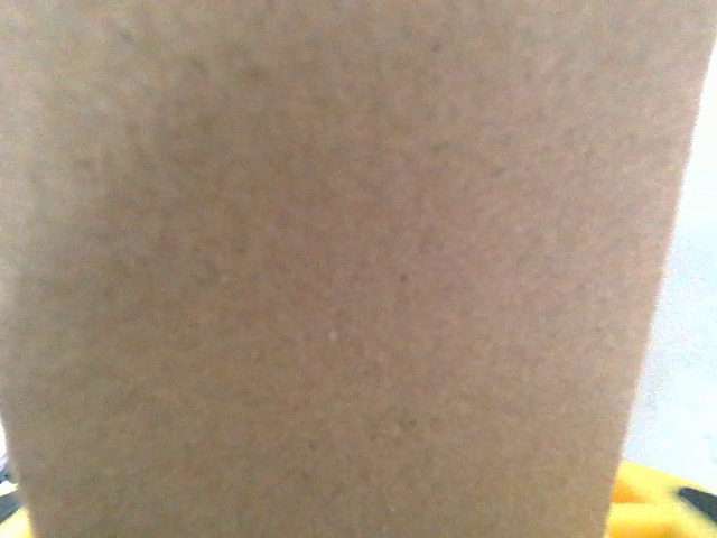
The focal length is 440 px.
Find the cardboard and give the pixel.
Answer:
(335, 269)

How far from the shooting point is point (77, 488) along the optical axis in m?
0.04

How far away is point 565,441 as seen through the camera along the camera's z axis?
1.78 inches

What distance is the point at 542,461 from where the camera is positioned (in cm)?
4.5

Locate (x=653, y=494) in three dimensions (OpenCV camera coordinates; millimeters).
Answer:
(41, 31, 61)

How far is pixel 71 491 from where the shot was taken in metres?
0.04

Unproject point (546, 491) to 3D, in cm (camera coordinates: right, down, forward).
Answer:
(2.0, 2.3, 4.5)

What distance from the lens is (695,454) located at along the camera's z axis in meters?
0.10

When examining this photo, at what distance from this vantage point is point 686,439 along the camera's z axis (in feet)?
0.34

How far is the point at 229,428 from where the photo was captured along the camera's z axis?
39 millimetres

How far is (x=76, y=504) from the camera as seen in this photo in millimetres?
40
